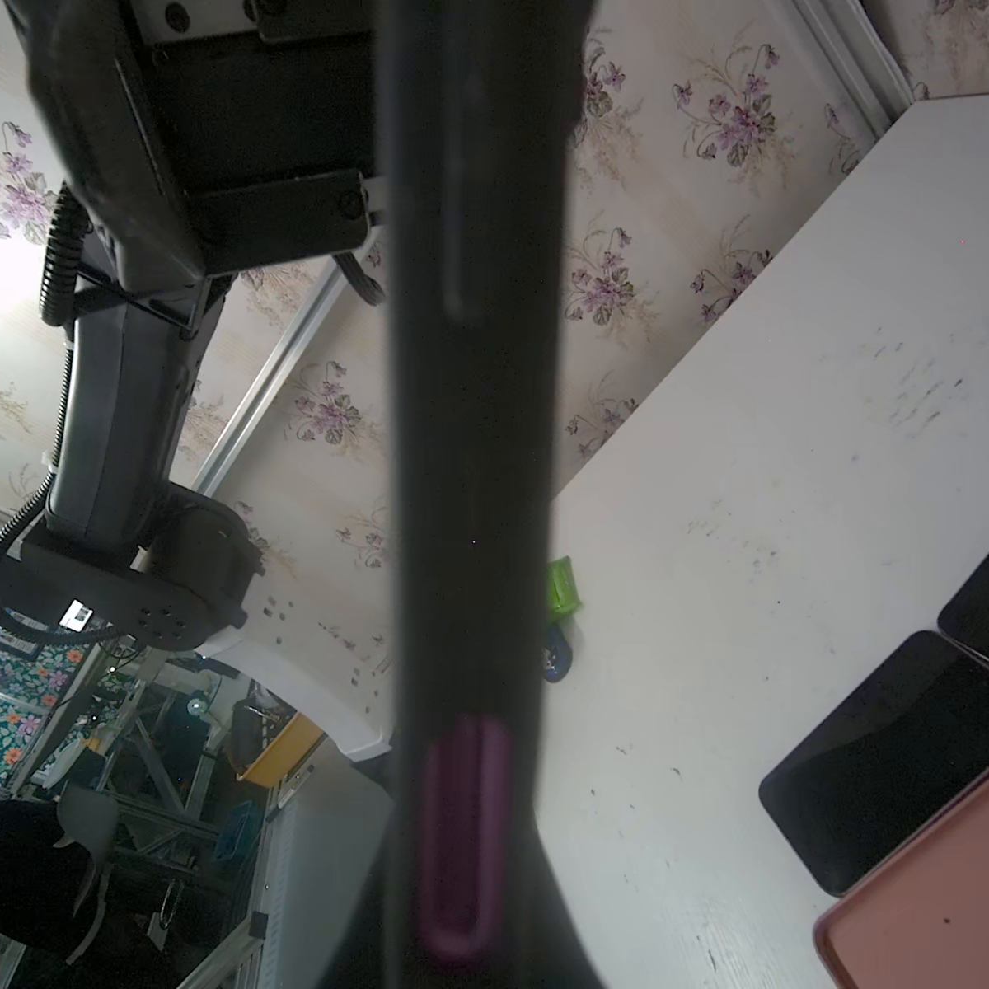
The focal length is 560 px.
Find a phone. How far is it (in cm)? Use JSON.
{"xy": [933, 719], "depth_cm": 31.3}
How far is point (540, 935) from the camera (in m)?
0.061
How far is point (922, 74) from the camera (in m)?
0.568
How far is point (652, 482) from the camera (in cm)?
61.1
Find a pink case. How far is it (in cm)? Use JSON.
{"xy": [977, 911], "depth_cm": 26.6}
